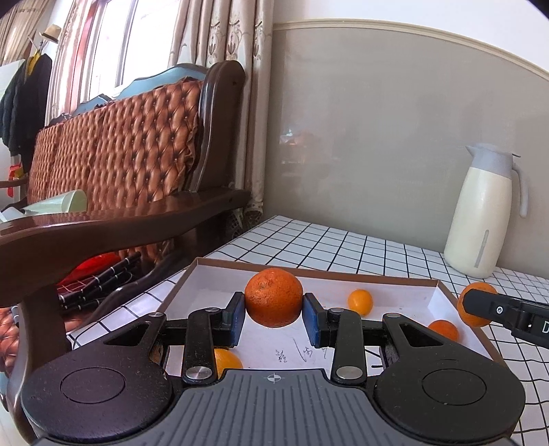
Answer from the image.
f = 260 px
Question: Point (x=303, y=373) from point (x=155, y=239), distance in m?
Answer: ~0.372m

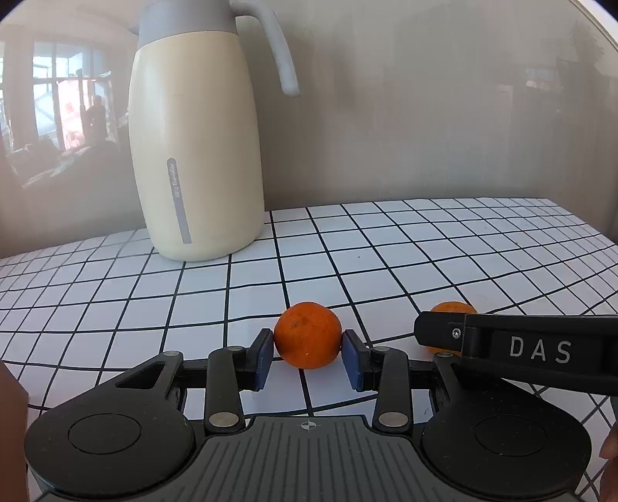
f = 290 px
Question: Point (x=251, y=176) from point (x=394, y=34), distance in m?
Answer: ~0.288m

